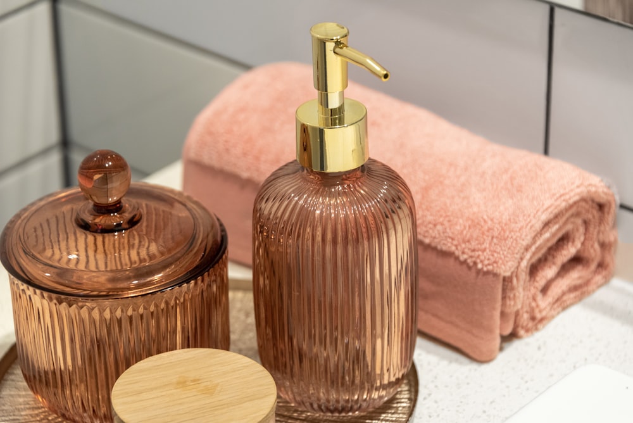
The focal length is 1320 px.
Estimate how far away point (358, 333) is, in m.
0.626
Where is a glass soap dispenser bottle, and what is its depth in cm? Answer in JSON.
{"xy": [335, 254], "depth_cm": 61.4}
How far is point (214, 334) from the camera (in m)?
0.651
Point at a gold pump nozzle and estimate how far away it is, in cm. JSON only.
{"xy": [330, 107], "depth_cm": 60.1}
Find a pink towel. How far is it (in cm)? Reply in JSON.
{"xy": [458, 193], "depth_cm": 68.5}
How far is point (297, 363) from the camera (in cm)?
64.0
